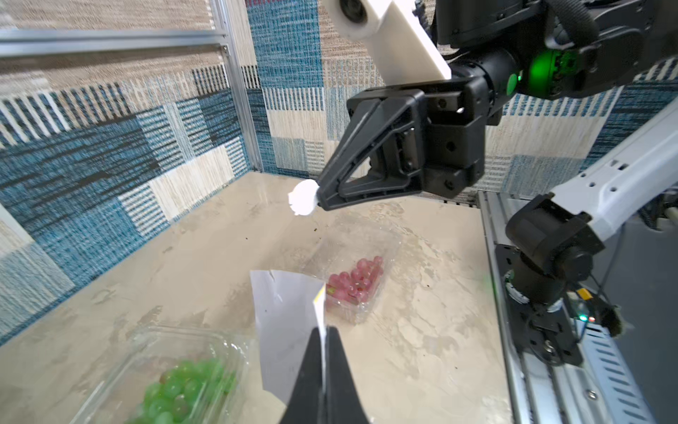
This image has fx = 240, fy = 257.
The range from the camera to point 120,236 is 53.5 centimetres.
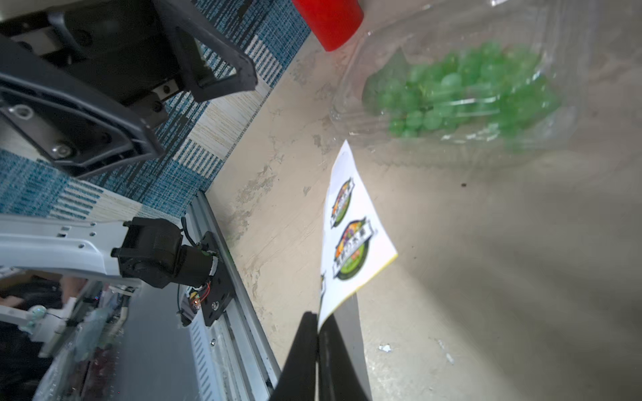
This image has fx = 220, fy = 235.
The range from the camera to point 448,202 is 22.4 centimetres.
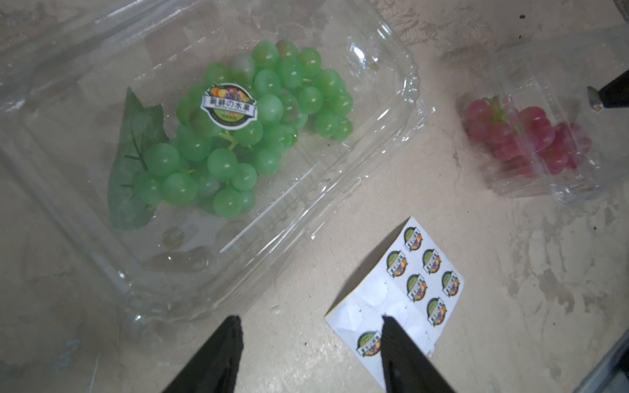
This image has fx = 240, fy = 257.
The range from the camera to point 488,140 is 23.6 centimetres.
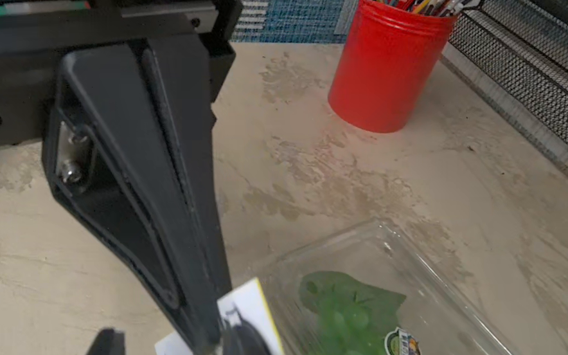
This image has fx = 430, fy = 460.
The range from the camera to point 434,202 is 55.1 centimetres.
